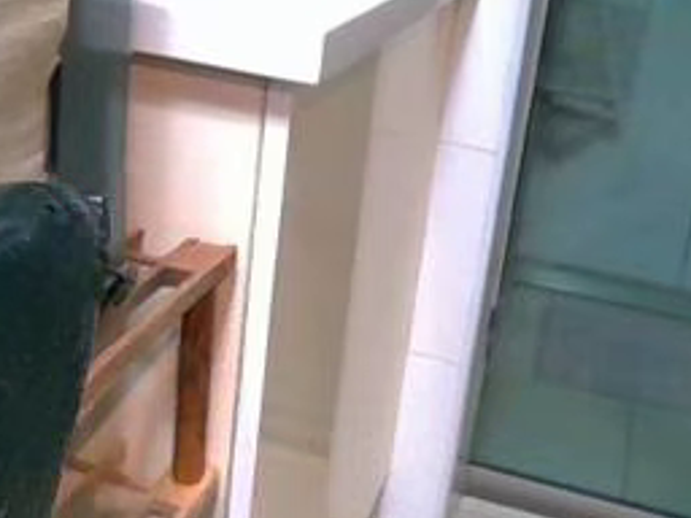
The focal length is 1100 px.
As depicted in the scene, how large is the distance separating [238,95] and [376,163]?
24.3 centimetres

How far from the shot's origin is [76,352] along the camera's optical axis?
0.095 meters

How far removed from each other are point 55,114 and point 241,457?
1.212 feet

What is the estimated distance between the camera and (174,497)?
0.794 m

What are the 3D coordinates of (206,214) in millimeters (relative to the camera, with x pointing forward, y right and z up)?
(752, -93, 32)

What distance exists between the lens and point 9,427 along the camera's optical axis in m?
0.079

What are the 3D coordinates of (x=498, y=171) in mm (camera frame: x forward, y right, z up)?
(1150, 162, 94)

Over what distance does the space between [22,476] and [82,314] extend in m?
0.017

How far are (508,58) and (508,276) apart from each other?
0.329 metres

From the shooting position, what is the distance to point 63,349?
0.299 feet

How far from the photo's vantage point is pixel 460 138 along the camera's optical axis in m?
1.142

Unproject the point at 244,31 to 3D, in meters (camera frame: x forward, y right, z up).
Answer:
(0.690, -0.064, 0.146)

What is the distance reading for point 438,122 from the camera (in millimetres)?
1125

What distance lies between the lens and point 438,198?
1.167 m

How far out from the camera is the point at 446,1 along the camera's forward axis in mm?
991

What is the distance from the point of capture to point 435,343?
1225 millimetres
